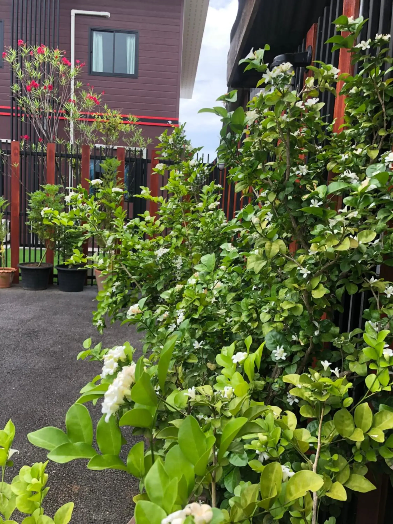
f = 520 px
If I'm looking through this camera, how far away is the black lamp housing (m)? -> ~3.22 m
